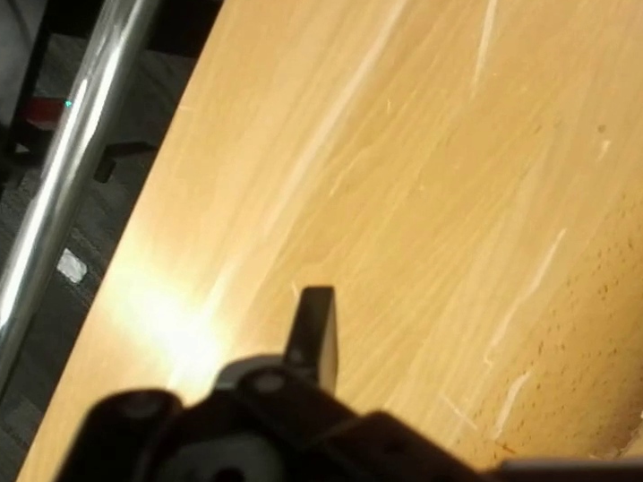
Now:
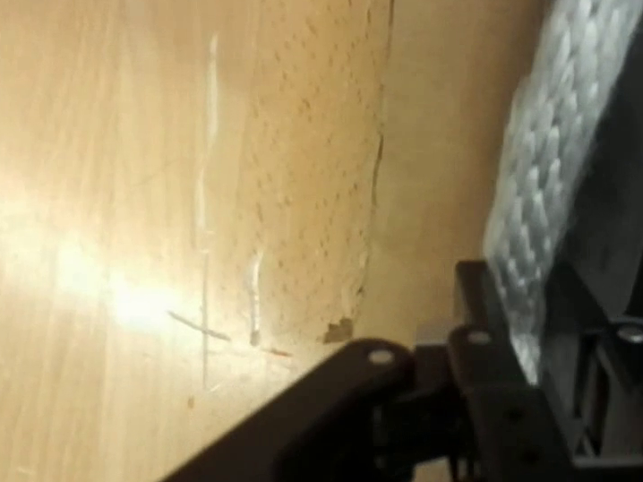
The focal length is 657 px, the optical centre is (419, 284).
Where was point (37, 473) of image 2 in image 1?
out of view
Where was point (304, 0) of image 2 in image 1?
[633, 226]
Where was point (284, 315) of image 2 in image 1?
[524, 423]
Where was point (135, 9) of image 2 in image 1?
[520, 199]
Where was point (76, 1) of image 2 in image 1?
[485, 183]
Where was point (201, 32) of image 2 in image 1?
[556, 225]
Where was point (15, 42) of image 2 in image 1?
[432, 194]
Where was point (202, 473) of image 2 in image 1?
on the gripper
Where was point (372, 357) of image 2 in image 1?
on the gripper
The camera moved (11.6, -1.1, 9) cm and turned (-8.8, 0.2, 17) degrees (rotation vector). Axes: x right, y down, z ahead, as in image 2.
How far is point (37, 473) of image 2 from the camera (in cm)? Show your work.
In image 1: out of view, so can't triangulate
Estimated depth ≈ 28.7 cm
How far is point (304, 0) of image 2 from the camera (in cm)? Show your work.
In image 1: (633, 226)
Lens distortion: small
With the camera's turn undone = (633, 226) rotated by (8.8, -0.2, -17) degrees = (595, 61)
Disparity in x = 595 - 304 = 291 px
Pixels from centre = 595 - 419 = 176 px
Depth = (focal length * move right - pixels from centre * move ahead) / disparity = (657 * 11.6 - 176 * 9) / 291 = (7621.2 - 1584) / 291 = 6037.2 / 291 = 20.7 cm
